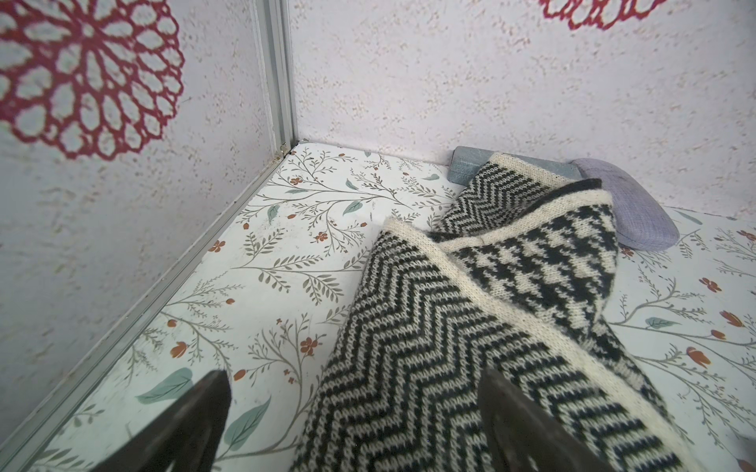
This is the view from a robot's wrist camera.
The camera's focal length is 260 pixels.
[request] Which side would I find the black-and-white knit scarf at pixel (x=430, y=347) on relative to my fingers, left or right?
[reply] right
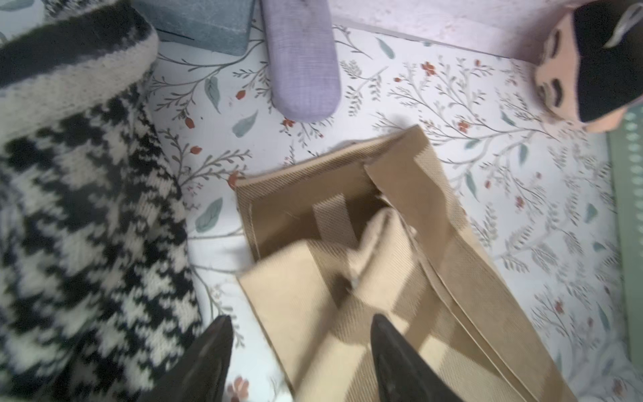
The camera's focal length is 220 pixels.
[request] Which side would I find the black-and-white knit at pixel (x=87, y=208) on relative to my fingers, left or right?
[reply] left
